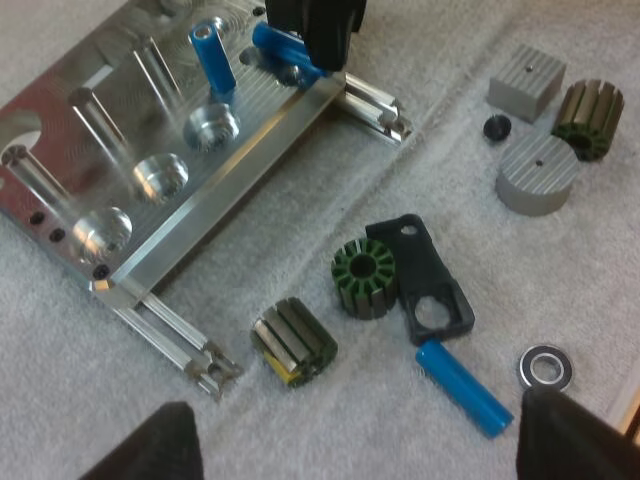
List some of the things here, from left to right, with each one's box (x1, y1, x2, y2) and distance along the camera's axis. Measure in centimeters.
- metal plate with holes: [0, 0, 345, 309]; 42.2 cm
- blue cylinder: [190, 23, 236, 94]; 39.8 cm
- blue cylinder: [252, 22, 327, 76]; 43.1 cm
- black plastic bracket: [366, 214, 475, 346]; 39.8 cm
- blue cylinder: [416, 340, 513, 438]; 35.2 cm
- small black cap: [483, 115, 511, 142]; 44.4 cm
- gray square block: [487, 45, 566, 123]; 43.9 cm
- gray round block: [496, 131, 579, 216]; 40.4 cm

